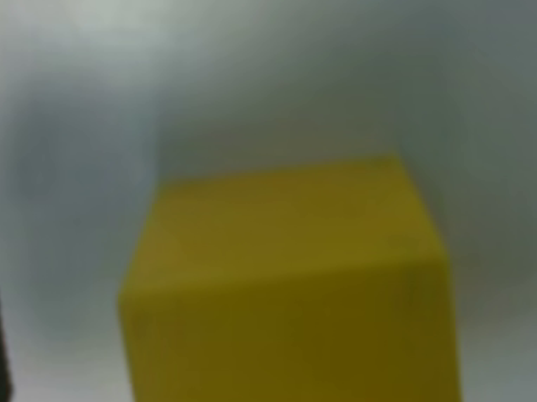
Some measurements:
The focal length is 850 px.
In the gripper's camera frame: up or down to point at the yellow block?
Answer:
up
